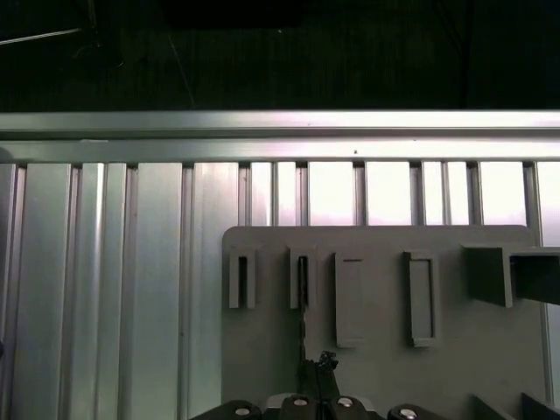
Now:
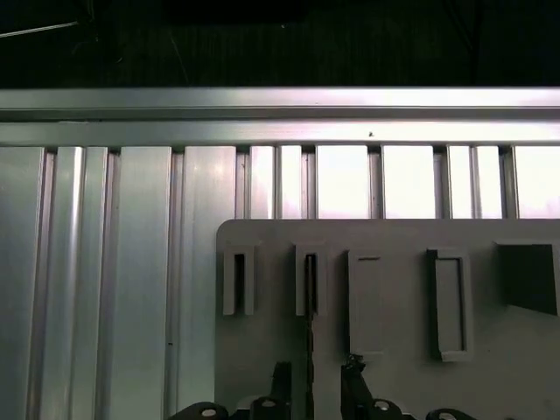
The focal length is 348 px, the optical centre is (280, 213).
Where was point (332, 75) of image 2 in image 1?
[327, 79]
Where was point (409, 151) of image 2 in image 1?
[389, 166]
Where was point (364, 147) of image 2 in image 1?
[350, 163]
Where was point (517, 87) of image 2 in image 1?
[483, 110]
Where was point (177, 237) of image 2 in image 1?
[187, 241]
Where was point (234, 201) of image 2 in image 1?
[237, 210]
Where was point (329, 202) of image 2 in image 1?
[320, 210]
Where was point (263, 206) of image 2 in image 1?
[262, 214]
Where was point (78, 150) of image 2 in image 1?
[100, 165]
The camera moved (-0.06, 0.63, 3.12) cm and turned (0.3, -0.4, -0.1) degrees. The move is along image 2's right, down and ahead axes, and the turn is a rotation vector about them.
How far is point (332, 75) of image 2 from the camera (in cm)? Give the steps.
In image 1: (327, 79)
Lens distortion: small
With the camera's turn undone = (327, 79) rotated by (-0.3, 0.4, 0.1) degrees = (330, 81)
Parallax in y = 81 - 75 = 6 px, too small to triangulate
Estimated depth ≈ 101.4 cm
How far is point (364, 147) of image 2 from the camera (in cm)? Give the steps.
In image 1: (350, 163)
Lens distortion: small
With the camera's turn undone = (350, 163) rotated by (-0.3, 0.4, 0.1) degrees = (353, 165)
Parallax in y = 165 - 147 = 18 px
Pixels from centre = 165 - 213 = -48 px
Depth = (focal length · move down - pixels from centre · move ahead) / parallax = (348 · 0.63 - (-48) · 3.12) / 18 = (219.24 - (-149.76)) / 18 = 369 / 18 = 20.5 cm
